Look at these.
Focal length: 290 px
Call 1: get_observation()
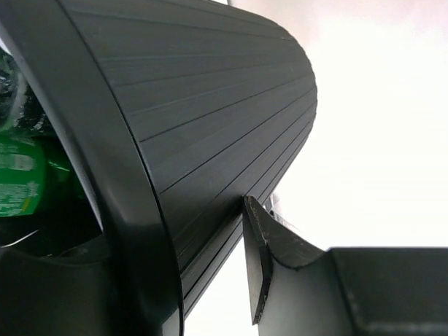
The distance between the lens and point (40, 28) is 6.3 cm.
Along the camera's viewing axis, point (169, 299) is 8.5 cm out.
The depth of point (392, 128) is 36.6 cm.
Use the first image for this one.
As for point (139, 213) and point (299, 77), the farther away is point (299, 77).
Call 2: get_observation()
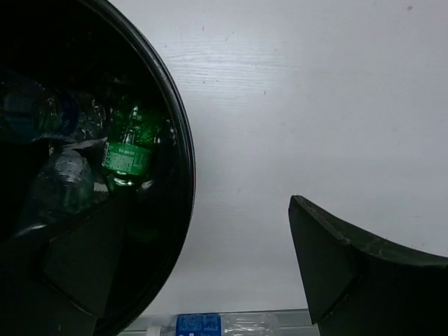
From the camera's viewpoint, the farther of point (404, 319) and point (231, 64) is point (231, 64).
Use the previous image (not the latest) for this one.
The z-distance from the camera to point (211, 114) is 11.3 cm.
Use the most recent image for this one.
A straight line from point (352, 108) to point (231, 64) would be 19.5 cm long.
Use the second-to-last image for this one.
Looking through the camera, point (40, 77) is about 6.1 cm away.
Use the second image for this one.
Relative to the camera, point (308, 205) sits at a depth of 12.4 cm.
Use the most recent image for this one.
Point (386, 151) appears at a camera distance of 45.3 cm.
